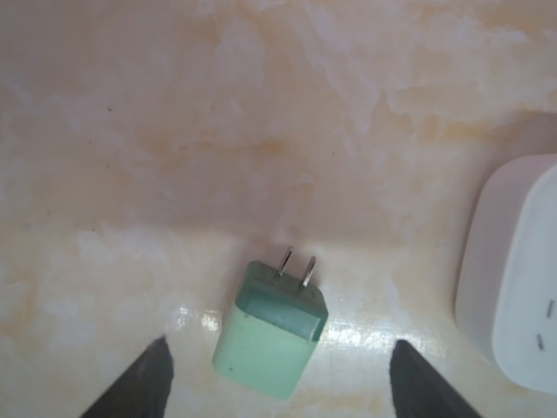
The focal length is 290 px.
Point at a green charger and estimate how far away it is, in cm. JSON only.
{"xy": [273, 327], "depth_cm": 12.7}
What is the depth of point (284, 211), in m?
0.15
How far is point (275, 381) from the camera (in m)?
0.13
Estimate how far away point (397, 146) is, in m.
0.14
